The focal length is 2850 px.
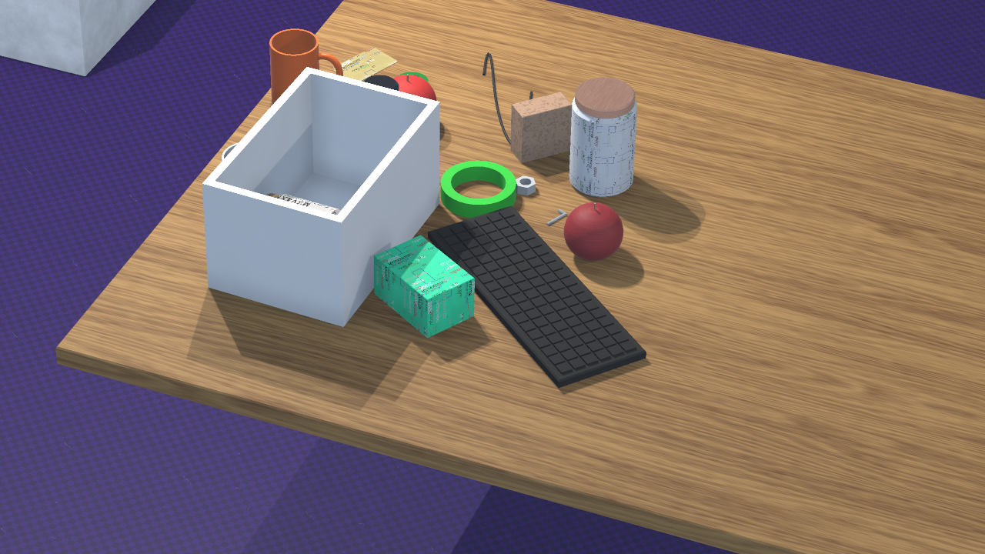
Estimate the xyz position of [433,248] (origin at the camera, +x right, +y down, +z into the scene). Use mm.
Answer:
(-78, -38, 3752)

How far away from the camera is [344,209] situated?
11.935 ft

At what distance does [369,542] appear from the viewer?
14.608 feet

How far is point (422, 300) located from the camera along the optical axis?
3677 millimetres

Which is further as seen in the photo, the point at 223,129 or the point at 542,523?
the point at 223,129

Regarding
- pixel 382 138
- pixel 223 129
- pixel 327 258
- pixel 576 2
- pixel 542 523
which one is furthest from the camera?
pixel 576 2

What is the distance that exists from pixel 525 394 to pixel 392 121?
47.5 cm

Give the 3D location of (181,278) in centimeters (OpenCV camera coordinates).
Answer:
(-41.4, 0.3, 379.5)

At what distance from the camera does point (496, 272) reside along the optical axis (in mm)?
3789

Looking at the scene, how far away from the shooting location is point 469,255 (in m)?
3.817

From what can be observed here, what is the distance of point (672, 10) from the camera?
5689mm

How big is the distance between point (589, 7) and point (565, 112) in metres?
1.726

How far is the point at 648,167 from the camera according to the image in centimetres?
401.4

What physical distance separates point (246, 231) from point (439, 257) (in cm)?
25.5

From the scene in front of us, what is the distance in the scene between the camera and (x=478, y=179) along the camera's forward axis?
3.982 meters

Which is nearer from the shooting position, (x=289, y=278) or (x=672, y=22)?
(x=289, y=278)

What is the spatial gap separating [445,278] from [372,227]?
0.119m
